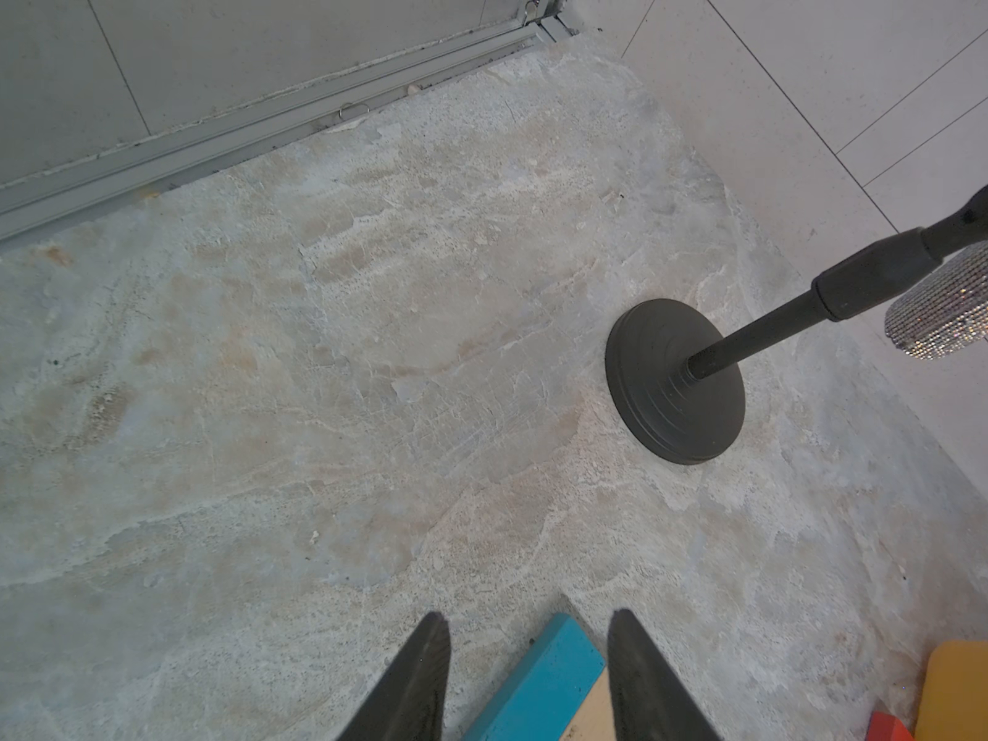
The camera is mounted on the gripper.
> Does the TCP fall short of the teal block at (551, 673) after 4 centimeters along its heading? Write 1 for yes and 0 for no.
1
